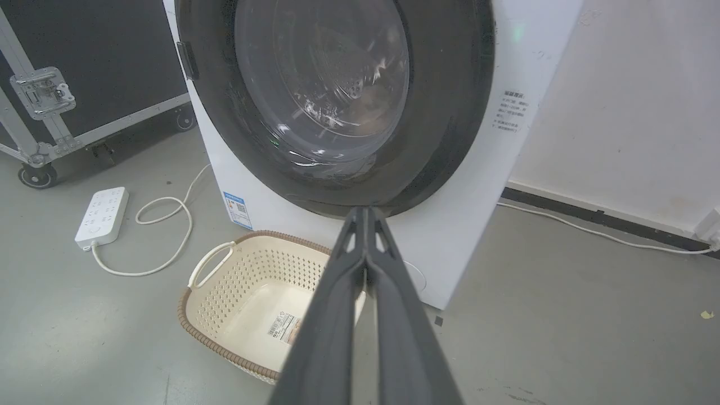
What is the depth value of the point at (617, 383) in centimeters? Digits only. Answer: 51.8
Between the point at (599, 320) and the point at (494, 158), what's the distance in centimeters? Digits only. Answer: 57.9
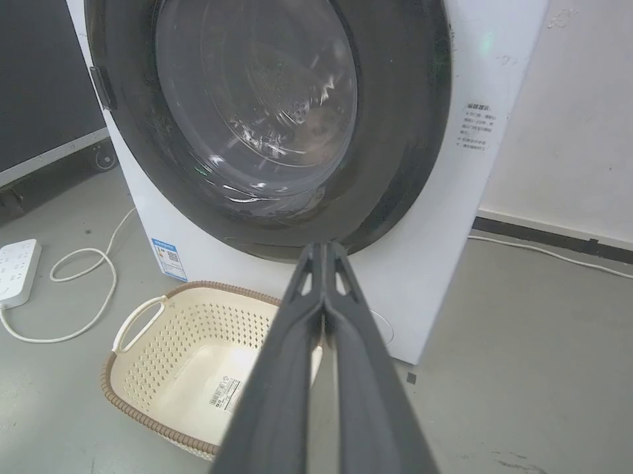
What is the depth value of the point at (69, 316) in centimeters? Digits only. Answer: 71.7
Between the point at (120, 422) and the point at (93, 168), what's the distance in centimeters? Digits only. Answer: 114.9
